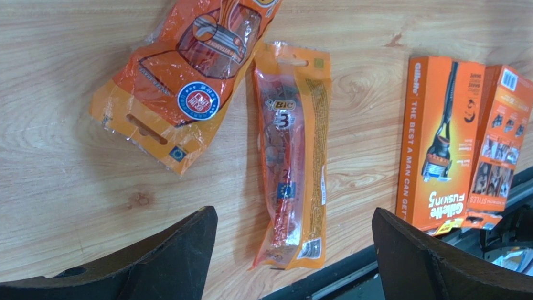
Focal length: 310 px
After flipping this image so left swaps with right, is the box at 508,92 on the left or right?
left
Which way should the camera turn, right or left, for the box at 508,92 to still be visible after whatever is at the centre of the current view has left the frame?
right
